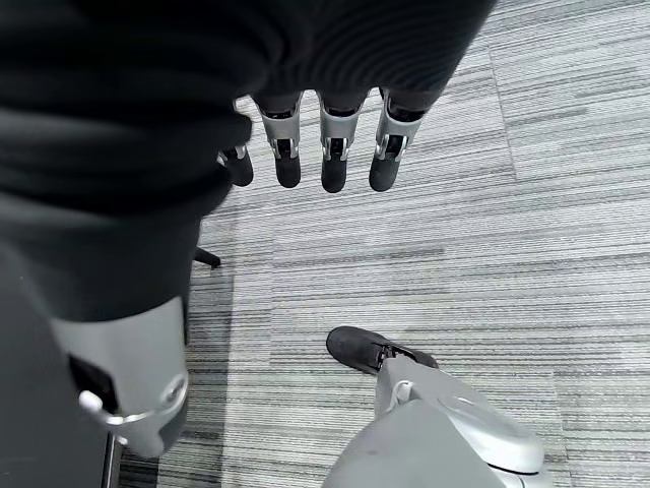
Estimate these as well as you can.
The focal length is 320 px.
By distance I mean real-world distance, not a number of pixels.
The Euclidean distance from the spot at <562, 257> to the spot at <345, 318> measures 35 cm.
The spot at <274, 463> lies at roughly 53 cm from the camera.
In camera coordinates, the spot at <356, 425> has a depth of 51 cm.
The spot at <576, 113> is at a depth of 53 cm.
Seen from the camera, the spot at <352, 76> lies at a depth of 8 cm.
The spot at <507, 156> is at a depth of 54 cm.
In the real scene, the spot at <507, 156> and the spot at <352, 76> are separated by 59 cm, point to point.
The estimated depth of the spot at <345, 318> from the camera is 55 cm.
